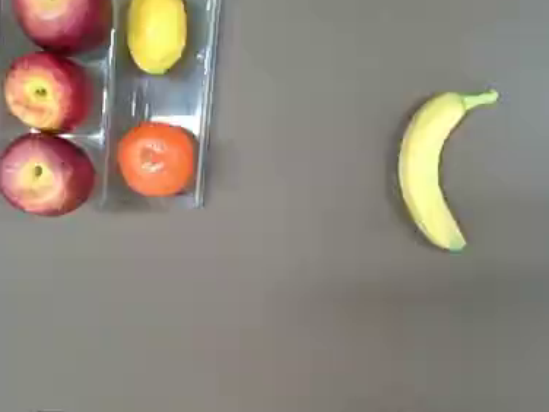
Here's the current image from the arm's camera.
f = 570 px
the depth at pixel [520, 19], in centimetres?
60.0 cm
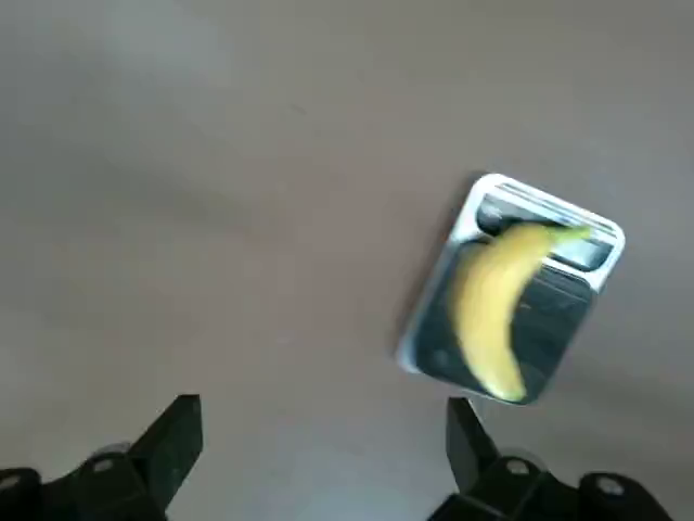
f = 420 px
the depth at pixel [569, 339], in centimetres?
40.7 cm
